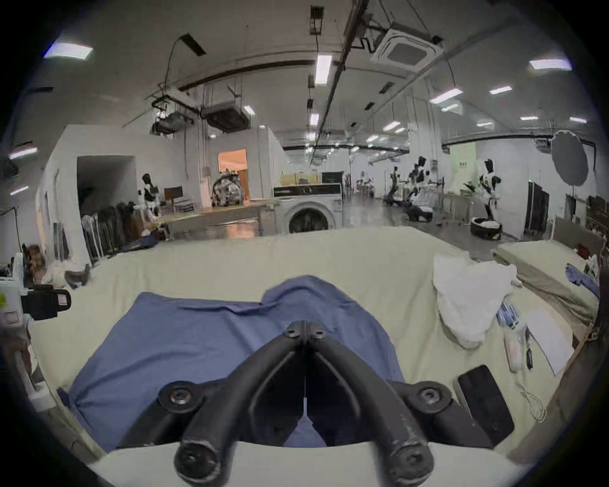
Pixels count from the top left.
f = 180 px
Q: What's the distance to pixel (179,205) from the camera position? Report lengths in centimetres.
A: Approximately 462.5 cm.
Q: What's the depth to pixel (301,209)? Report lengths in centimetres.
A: Roughly 152.6 cm from the viewpoint.
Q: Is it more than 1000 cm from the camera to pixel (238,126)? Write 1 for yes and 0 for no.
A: 0
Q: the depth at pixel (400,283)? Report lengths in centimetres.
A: Maybe 45.7 cm.
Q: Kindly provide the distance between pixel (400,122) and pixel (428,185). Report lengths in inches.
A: Looks like 170.9 in.
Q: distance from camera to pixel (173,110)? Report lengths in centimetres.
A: Looks like 341.0 cm.
